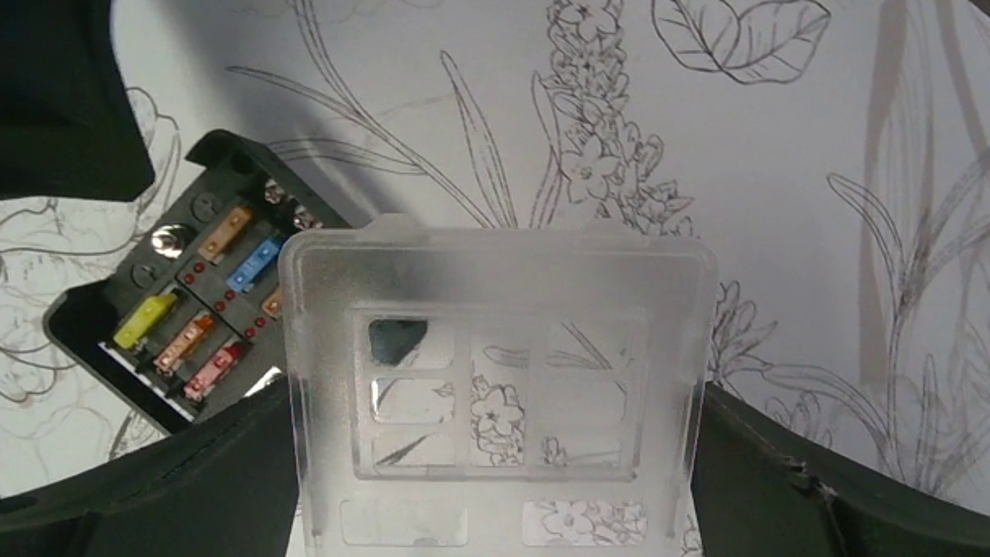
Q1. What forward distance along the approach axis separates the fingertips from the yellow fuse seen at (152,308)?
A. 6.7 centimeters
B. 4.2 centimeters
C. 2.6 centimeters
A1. B

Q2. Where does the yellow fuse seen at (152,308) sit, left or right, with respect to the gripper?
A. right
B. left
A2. B

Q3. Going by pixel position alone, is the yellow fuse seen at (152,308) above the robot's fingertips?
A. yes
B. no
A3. A

